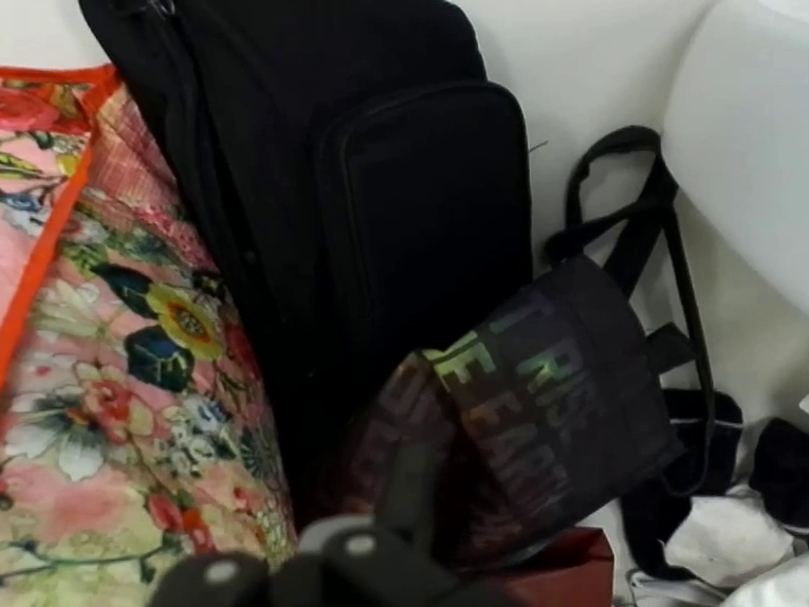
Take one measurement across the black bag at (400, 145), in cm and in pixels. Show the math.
Real size ≈ 16.9 cm
Edge pixels: (201, 234), (511, 97)
Size in the image = √((511 - 201)² + (234 - 97)²) = 339 px
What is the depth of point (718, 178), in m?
0.30
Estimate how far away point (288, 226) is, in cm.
38.2
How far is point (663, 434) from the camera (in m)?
0.45
